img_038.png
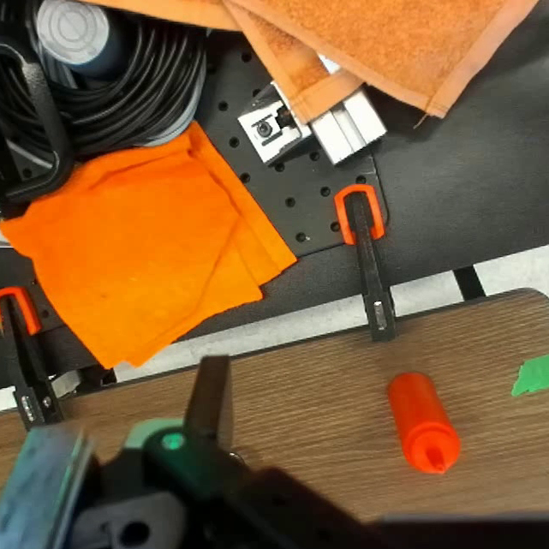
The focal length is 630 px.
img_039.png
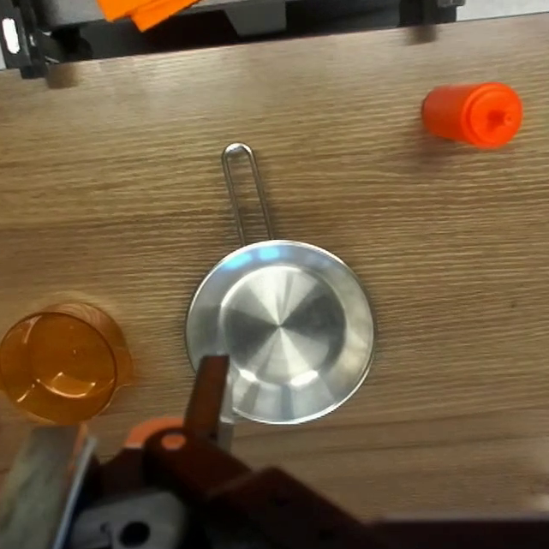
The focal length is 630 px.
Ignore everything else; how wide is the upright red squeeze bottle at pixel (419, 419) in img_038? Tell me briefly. Something like 3.4cm.
